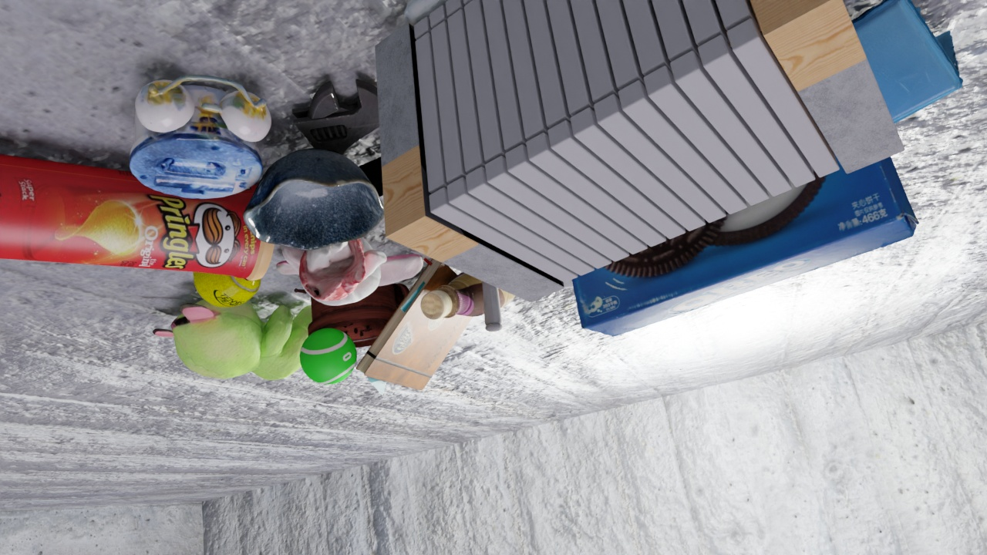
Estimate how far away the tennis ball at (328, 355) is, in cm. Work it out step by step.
Endpoints: (299, 355), (356, 355)
Physical size ≈ 6.6 cm
Size in the image = 356 - 299 = 57 px
Focal length ≈ 710 px
Depth = focal length * physical size / size in the image = 710 * 6.6 / 57 = 82.2 cm
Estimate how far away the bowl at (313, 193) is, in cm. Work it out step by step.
Endpoints: (244, 213), (383, 213)
Physical size ≈ 11.2 cm
Size in the image = 383 - 244 = 139 px
Depth = focal length * physical size / size in the image = 710 * 11.2 / 139 = 57.2 cm
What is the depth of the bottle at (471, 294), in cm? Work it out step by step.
Endpoints: (420, 305), (513, 296)
Physical size ≈ 11.4 cm
Size in the image = sqrt((513 - 420)^2 + (305 - 296)^2) = 93 px
Depth = focal length * physical size / size in the image = 710 * 11.4 / 93 = 87.0 cm
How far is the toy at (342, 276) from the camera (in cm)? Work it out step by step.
Endpoints: (281, 272), (424, 258)
Physical size ≈ 14.4 cm
Size in the image = sqrt((424 - 281)^2 + (272 - 258)^2) = 144 px
Depth = focal length * physical size / size in the image = 710 * 14.4 / 144 = 71.0 cm
